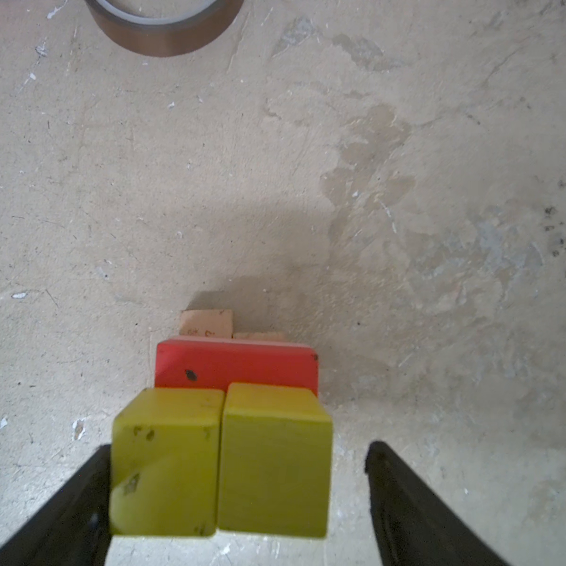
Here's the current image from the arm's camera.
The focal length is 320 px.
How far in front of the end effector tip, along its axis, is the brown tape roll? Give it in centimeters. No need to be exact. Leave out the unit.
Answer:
14
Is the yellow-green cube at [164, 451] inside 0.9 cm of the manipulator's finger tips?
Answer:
no
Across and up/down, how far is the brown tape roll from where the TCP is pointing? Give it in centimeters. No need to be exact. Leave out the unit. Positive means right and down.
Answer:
(-4, -12)
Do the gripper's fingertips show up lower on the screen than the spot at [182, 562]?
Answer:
no
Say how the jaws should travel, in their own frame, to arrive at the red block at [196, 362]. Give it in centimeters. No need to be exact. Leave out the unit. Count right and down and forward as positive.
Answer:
(-1, -1, 3)
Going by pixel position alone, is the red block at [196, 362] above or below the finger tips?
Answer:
above
